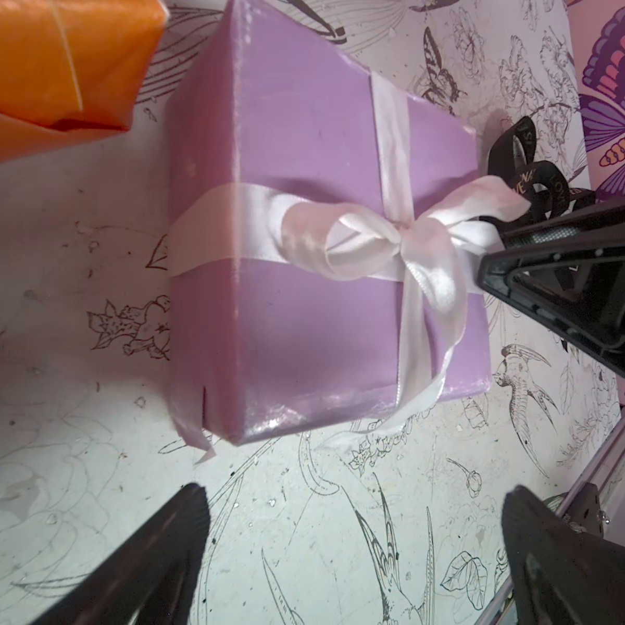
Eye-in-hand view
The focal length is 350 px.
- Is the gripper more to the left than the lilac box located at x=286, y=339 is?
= Nope.
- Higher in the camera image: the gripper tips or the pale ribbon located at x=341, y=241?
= The pale ribbon located at x=341, y=241.
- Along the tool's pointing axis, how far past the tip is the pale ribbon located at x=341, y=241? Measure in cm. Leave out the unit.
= 5.0
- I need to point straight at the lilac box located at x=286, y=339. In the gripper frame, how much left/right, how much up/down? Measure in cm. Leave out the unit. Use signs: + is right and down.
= -2.3, -3.0
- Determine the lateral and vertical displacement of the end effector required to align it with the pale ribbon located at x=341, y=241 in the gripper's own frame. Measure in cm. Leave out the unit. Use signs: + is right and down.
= -0.6, -5.4
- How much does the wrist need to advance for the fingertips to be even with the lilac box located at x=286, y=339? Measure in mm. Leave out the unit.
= 31
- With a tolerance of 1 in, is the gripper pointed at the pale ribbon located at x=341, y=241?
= Nope.
